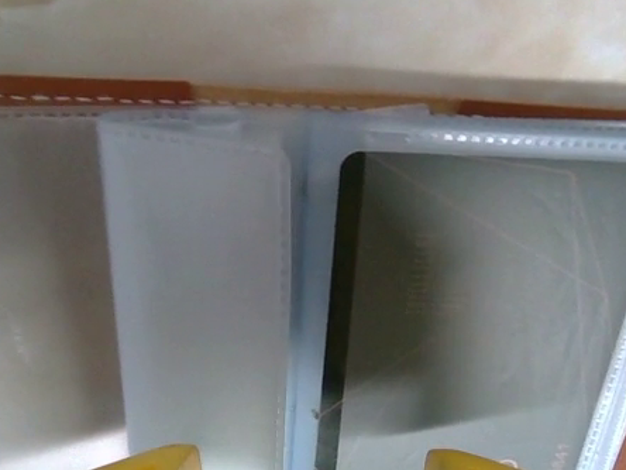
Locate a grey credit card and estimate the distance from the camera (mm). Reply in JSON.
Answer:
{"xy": [499, 338], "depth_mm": 97}

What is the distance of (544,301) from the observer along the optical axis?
0.096 m

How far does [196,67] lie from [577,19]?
2.48 inches

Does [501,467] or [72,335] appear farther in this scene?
[72,335]

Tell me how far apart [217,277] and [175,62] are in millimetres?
35

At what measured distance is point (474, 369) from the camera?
9.9 centimetres

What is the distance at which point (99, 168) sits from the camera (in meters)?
0.095

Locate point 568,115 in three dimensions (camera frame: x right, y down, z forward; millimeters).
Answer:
(45, -21, 99)

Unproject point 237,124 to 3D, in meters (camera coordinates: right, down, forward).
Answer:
(-0.012, -0.017, 0.087)

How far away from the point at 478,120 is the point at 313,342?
0.045 m

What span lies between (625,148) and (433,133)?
0.032 m

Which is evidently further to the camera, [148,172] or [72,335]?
[72,335]

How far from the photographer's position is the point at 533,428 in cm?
10.5

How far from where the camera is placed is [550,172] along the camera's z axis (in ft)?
0.291

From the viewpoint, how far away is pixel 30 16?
0.087 m

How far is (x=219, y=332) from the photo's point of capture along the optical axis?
90 millimetres

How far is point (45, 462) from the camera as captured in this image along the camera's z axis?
0.373 feet
